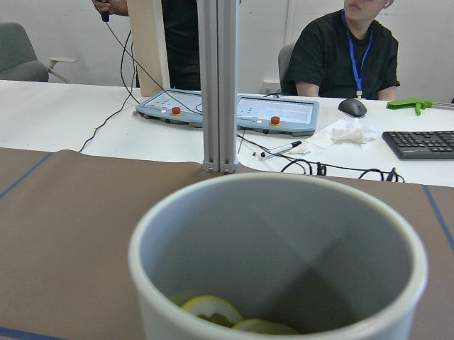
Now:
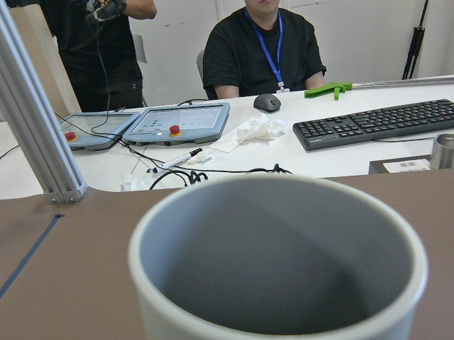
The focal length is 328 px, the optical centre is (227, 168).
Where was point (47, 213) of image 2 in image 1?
[205, 178]
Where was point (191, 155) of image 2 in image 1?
[293, 146]
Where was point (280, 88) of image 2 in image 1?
[358, 96]
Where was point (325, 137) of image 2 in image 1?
[418, 149]
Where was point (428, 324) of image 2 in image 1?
out of view
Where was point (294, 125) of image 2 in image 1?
[384, 133]
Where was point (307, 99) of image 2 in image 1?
[389, 110]
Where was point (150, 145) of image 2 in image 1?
[248, 130]
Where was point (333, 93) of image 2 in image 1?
[413, 108]
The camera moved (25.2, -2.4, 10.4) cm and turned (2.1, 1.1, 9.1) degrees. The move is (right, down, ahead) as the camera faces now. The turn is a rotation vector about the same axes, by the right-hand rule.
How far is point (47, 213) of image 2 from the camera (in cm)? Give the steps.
Match in image 1: (205, 178)
Lens distortion: small
Without the rotation = (205, 178) rotated by (-2.1, -1.1, -9.1) degrees = (201, 194)
Disparity in x = 201 − 47 = 154 px
Pixels from centre = 201 − 227 = -26 px
Depth = (focal length × move right − pixels from centre × move ahead) / disparity = (328 × 25.2 − (-26) × 10.4) / 154 = (8265.6 − (-270.4)) / 154 = 8536 / 154 = 55.4 cm
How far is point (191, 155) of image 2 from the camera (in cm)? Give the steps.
Match in image 1: (293, 146)
Lens distortion: small
Without the rotation = (293, 146) rotated by (-2.1, -1.1, -9.1) degrees = (283, 148)
Disparity in x = 283 − 191 = 92 px
Pixels from centre = 283 − 227 = 56 px
Depth = (focal length × move right − pixels from centre × move ahead) / disparity = (328 × 25.2 − 56 × 10.4) / 92 = (8265.6 − 582.4) / 92 = 7683.2 / 92 = 83.5 cm
